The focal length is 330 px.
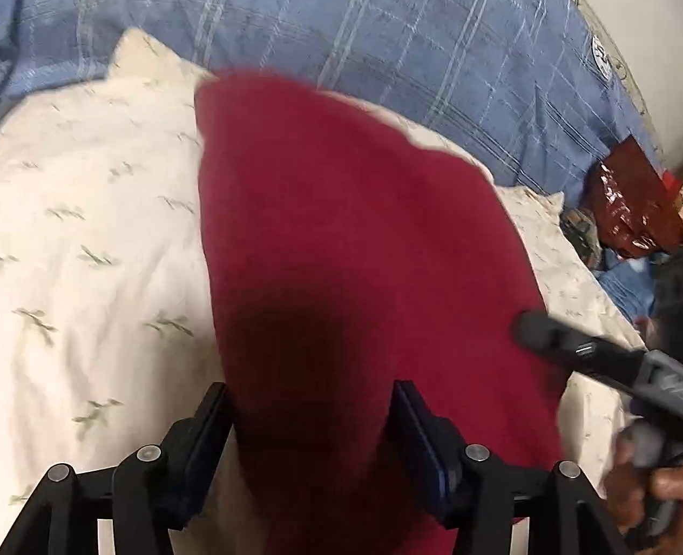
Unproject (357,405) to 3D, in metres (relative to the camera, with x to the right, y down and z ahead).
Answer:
(0.006, 0.043, 0.108)

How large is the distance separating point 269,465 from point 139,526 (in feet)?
0.182

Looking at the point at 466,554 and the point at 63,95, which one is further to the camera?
the point at 63,95

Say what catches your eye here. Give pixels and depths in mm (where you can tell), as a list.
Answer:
- garment (360,258)
- plaid bedding (333,15): 263 mm
- pillow (63,285)

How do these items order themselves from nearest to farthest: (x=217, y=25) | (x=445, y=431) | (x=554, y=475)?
(x=554, y=475) < (x=445, y=431) < (x=217, y=25)

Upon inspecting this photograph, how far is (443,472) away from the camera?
0.237 ft

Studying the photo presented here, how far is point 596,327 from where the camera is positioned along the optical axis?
11.40 inches

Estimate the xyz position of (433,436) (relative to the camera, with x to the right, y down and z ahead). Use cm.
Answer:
(2.7, 4.5, 8.6)

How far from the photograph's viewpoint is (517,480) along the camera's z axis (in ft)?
0.210

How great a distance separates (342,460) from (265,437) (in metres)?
0.026

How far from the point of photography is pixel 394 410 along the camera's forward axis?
0.108 metres

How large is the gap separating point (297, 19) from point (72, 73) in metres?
0.229

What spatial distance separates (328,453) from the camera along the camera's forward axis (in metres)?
0.098

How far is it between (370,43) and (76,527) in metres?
0.404

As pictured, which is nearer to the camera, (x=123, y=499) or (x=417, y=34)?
(x=123, y=499)

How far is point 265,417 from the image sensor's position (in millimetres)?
101

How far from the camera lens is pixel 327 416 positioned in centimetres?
10.4

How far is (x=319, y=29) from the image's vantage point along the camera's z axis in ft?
0.882
